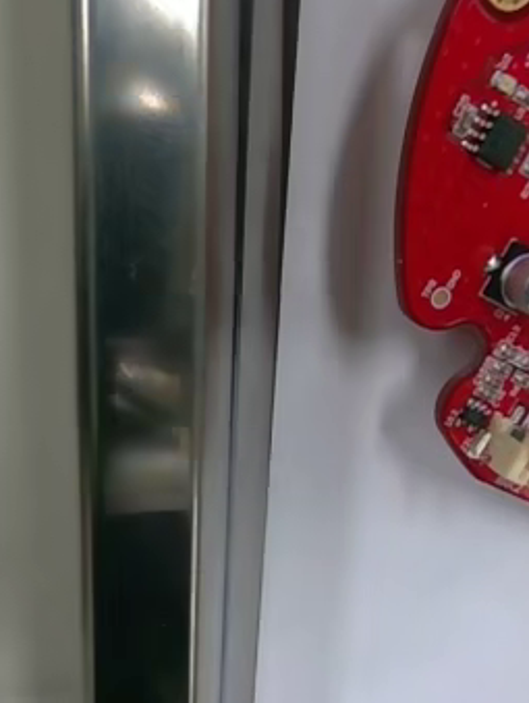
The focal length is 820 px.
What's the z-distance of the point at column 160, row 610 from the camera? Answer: Roughly 3.1 inches from the viewpoint.
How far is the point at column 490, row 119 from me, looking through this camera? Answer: Close to 3.9 inches.
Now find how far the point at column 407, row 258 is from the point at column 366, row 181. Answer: I'd say 0.6 inches.
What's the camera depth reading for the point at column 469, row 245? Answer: Around 4.0 inches.
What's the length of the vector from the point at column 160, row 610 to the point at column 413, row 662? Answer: 2.3 inches or so.
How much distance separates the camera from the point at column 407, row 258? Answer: I'd estimate 3.9 inches.
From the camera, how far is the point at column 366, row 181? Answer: I'd say 4.3 inches.
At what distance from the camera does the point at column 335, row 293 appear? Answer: It's 4.3 inches away.
